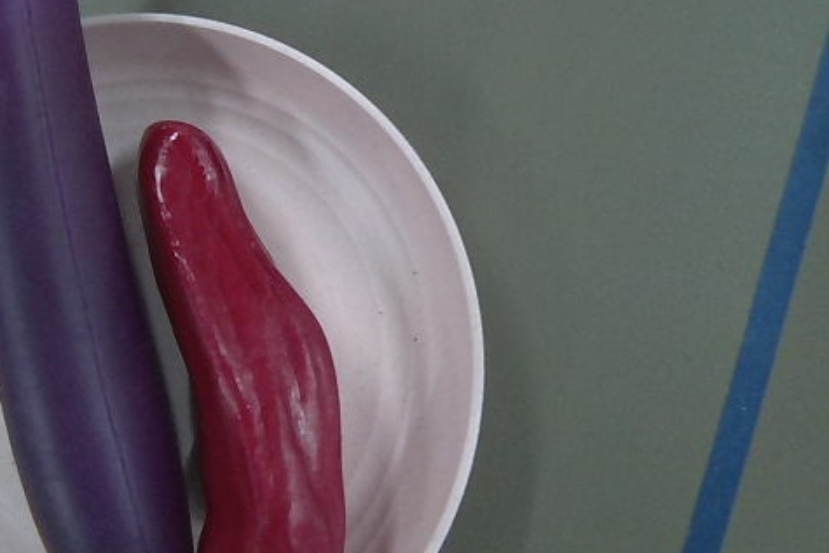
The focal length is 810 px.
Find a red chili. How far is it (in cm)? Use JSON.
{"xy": [252, 395], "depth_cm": 20.8}
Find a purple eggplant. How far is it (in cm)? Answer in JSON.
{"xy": [42, 274], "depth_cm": 20.4}
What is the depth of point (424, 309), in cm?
23.5
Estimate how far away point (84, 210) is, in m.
0.211
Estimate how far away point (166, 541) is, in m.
0.205
